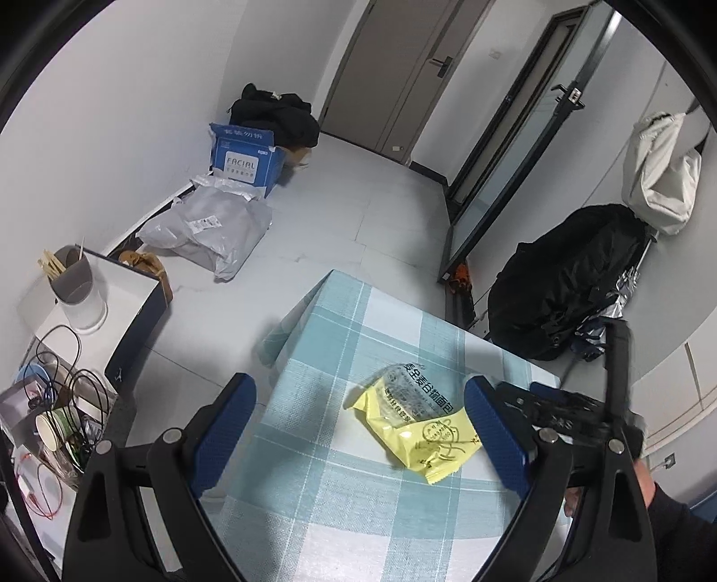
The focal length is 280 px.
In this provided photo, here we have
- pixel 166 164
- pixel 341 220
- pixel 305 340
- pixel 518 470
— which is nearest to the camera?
pixel 518 470

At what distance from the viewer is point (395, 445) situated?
0.710 feet

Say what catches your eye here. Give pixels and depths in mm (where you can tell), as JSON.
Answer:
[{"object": "grey parcel bag", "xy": [211, 228], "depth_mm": 713}, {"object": "blue-checked tablecloth", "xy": [323, 502], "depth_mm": 182}, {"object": "black backpack", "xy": [569, 282], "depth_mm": 430}, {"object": "paper cup", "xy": [52, 430]}, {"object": "blue carton", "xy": [244, 152], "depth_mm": 925}]

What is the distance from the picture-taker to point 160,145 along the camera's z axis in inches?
23.55

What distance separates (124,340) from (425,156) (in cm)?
241.5

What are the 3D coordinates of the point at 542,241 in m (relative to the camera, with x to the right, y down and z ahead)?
(0.478, -0.166, 0.587)

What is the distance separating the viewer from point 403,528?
186 millimetres

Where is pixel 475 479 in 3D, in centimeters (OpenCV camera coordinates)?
(12.9, 18.9, 23.7)

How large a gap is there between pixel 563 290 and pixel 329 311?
468 mm

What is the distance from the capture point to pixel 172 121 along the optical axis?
1.922 feet

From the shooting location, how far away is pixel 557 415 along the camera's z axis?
0.169m

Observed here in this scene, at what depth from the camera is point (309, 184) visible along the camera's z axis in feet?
4.414

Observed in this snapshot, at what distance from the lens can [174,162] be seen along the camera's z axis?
2.358 feet

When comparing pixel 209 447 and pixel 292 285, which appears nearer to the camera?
pixel 209 447

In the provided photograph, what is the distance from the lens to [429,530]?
0.618 feet

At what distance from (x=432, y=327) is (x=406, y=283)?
77.3cm

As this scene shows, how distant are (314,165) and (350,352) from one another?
1.563m

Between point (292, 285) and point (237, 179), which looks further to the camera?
point (237, 179)
